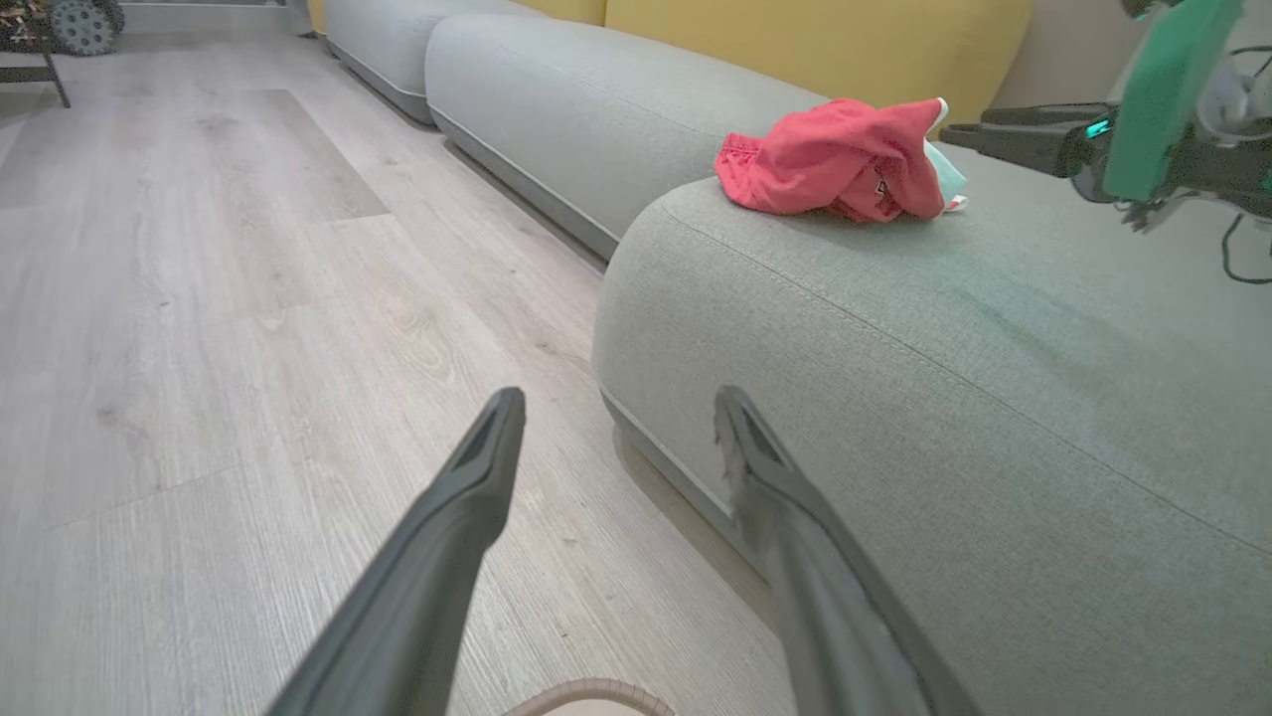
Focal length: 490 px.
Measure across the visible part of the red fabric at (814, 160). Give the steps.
Real span ~ 19.7 cm
Edges: (716, 160), (926, 160)
Span in the image = 926 - 716 = 210 px
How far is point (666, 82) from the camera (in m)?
0.89
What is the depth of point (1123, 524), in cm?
26.1
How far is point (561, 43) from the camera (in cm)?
109.7
